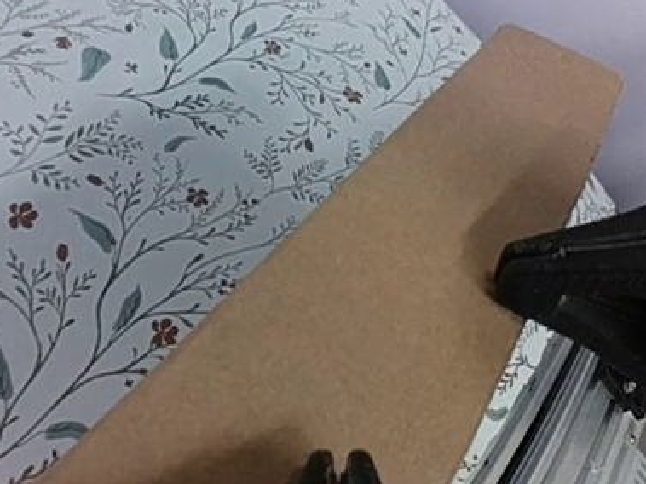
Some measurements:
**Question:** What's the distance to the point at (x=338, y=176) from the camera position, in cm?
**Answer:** 40.8 centimetres

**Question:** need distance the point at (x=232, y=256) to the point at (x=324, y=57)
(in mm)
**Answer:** 215 millimetres

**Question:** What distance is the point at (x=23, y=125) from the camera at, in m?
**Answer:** 0.297 metres

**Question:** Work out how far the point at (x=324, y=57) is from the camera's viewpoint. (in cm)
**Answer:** 46.5 centimetres

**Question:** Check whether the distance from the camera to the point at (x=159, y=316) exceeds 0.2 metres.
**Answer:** Yes

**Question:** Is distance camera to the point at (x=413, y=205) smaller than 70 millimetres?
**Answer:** No

